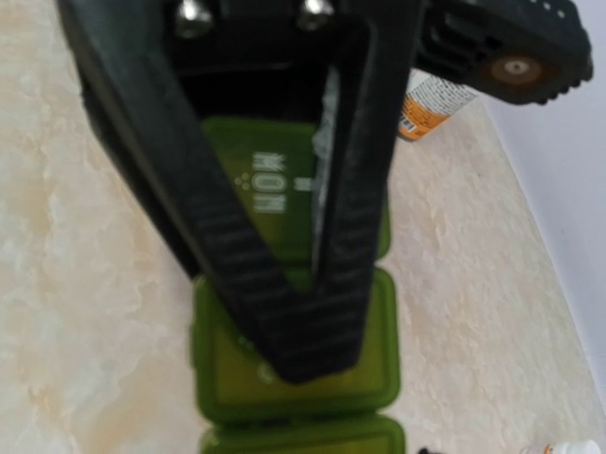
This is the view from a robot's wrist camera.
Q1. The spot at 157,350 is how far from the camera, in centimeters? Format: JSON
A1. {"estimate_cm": 22.3}

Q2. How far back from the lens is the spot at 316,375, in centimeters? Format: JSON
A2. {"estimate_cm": 8.2}

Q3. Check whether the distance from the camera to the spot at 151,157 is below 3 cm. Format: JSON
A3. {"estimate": false}

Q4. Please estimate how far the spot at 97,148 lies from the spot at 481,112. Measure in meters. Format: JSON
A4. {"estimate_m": 0.483}

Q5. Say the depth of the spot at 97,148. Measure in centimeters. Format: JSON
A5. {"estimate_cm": 24.7}

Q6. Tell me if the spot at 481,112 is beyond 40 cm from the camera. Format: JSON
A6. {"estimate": true}

